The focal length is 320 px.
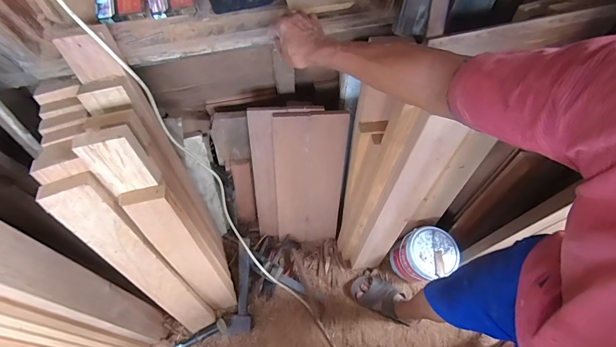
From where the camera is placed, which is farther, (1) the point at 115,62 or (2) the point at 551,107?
(1) the point at 115,62

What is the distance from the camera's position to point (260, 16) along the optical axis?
2.276 feet

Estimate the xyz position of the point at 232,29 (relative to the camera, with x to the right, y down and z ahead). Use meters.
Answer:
(-0.162, -0.309, 0.682)

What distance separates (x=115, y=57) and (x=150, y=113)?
0.152m

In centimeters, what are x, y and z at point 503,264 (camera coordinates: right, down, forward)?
(40.4, 18.7, 65.4)

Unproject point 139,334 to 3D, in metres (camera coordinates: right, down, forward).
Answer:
(-0.530, 0.507, 0.997)

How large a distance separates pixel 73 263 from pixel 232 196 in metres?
0.511

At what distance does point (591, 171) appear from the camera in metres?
0.226

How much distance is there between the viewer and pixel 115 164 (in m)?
0.600

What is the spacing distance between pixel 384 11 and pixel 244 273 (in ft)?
3.209

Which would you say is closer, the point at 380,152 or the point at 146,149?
the point at 146,149

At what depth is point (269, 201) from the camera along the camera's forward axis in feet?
3.728

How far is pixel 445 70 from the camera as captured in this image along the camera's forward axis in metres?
0.384

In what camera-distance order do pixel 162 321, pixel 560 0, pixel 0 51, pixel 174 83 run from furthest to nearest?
pixel 162 321
pixel 174 83
pixel 560 0
pixel 0 51

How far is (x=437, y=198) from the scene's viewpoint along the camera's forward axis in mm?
1045

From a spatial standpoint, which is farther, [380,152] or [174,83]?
[174,83]

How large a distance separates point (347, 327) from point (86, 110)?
1061 mm

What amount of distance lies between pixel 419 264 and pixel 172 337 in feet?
2.985

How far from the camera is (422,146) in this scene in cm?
72.4

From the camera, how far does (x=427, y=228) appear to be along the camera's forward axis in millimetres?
1139

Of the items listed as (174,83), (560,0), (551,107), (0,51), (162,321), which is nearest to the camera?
(551,107)

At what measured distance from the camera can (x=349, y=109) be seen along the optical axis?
42.03 inches

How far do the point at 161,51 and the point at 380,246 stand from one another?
2.881 feet
